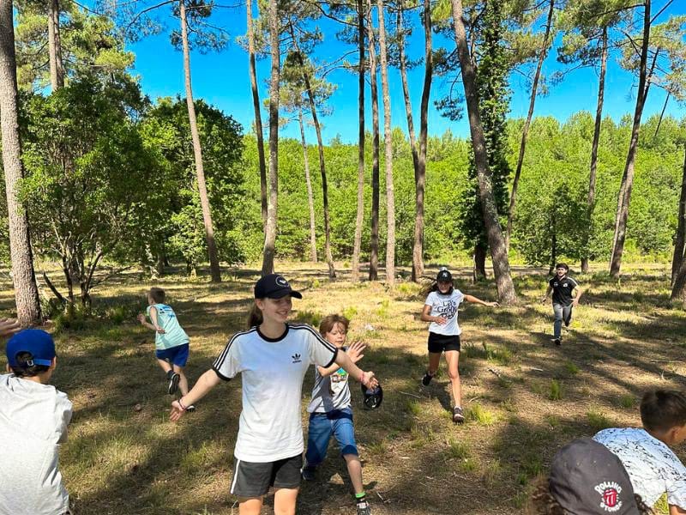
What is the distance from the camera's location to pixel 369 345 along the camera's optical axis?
8922 millimetres

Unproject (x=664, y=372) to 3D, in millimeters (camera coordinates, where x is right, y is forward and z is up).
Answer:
(5331, 6996, -1915)

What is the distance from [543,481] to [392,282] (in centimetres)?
1591

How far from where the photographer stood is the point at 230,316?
39.0 ft

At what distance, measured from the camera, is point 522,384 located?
6.68 m

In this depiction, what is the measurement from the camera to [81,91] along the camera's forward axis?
33.4ft

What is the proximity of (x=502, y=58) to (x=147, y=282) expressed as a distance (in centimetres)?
2087

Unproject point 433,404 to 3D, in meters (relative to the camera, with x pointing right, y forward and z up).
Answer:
(1.26, 5.86, -2.05)

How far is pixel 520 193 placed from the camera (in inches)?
1277

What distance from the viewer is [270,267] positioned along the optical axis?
50.5 ft

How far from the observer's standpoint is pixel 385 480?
405 cm

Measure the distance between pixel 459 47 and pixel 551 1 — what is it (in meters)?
11.2

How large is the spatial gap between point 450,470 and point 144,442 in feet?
11.0

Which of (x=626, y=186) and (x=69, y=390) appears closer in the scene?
(x=69, y=390)

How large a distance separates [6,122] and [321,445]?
995 centimetres

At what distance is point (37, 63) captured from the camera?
24.1m

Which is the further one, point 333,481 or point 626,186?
point 626,186

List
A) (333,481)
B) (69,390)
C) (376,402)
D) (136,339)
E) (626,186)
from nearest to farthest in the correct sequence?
(376,402) → (333,481) → (69,390) → (136,339) → (626,186)

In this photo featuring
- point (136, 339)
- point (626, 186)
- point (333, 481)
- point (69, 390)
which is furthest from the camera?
point (626, 186)

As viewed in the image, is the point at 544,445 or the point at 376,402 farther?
the point at 544,445

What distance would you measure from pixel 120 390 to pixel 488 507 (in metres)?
5.34

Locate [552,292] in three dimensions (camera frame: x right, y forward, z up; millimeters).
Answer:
(4478, 9000, -742)

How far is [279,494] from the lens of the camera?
2504 millimetres
